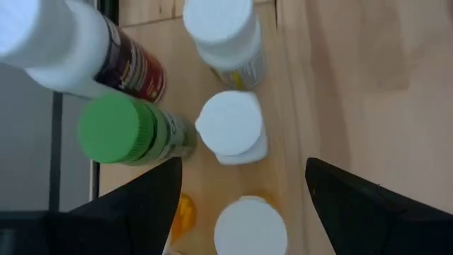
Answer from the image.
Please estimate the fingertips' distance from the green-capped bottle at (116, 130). about 77 mm
